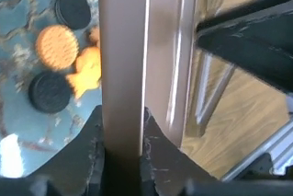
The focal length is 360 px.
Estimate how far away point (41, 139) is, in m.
0.376
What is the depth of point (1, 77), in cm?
35.4
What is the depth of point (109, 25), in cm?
8.6
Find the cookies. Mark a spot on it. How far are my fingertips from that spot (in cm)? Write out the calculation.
Where the fingertips would meet: pixel (122, 114), depth ≈ 14.9 cm
Cookies: pixel (57, 45), depth ≈ 38.9 cm
Forward = object depth - fingertip depth = 38.9 - 14.9 = 24.0 cm
Right of the fingertips ≈ -7.4 cm
Down from the fingertips ≈ -4.6 cm
Total distance = sqrt(forward^2 + right^2 + down^2) = sqrt(24.0^2 + (-7.4)^2 + (-4.6)^2) = 25.5 cm
